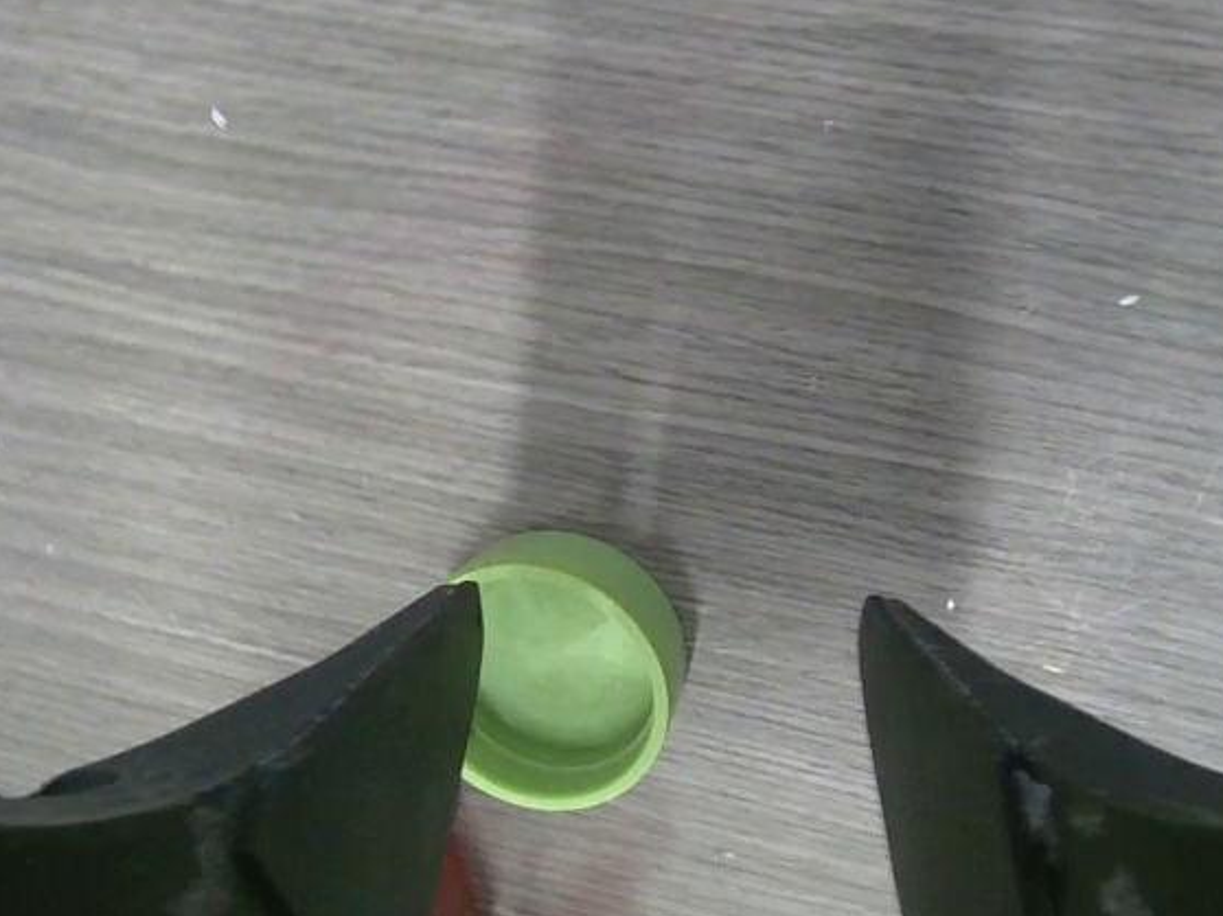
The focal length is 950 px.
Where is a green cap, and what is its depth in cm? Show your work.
Position in the image: (581, 630)
Endpoints: (562, 534), (580, 807)
Size in the image = sqrt((580 - 562)^2 + (807 - 534)^2) = 274 px
Physical size ≈ 5.0 cm
Depth = focal length * physical size / size in the image = 950 * 5.0 / 274 = 17.3 cm
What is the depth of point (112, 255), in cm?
17.7
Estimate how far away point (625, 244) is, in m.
0.158
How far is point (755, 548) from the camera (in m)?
0.171
